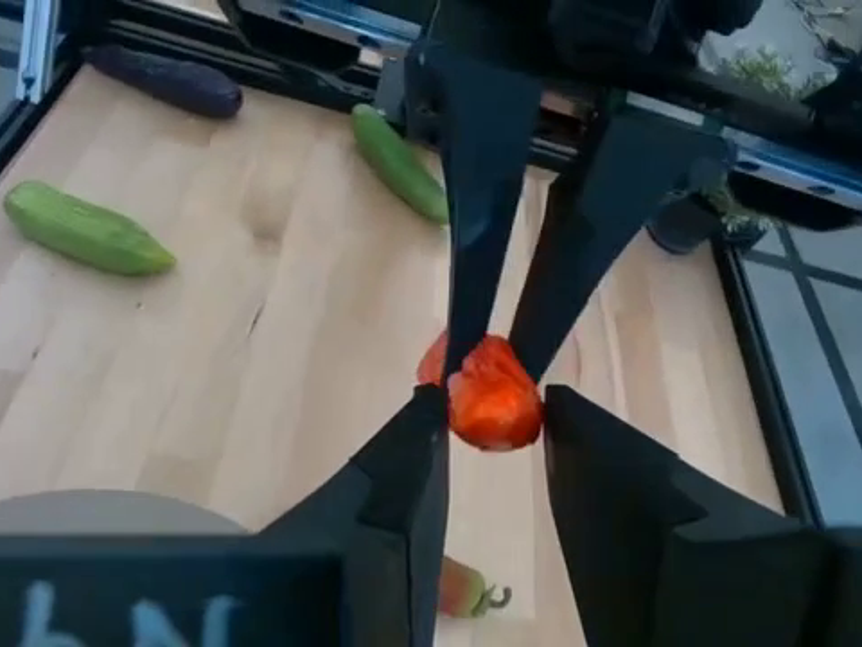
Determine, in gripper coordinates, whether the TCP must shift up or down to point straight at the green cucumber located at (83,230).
Down

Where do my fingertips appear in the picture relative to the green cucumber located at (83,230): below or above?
Below

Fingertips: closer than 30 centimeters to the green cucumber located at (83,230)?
No

